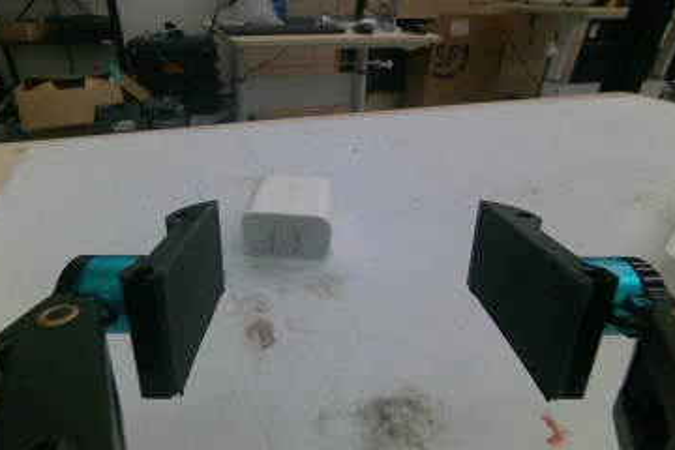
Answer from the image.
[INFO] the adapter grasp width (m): 0.044
